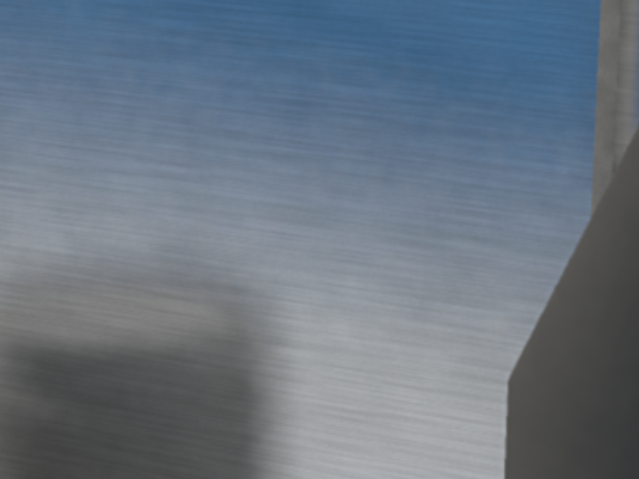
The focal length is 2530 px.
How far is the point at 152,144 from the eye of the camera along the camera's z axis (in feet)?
1.966

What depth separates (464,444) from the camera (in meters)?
0.585

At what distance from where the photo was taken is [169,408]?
2.021 feet

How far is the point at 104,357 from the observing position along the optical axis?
62.0 centimetres

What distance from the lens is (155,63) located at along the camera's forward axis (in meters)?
0.594

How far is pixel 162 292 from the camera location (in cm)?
60.8

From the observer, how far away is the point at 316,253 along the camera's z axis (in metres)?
0.588

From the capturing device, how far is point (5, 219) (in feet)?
2.041
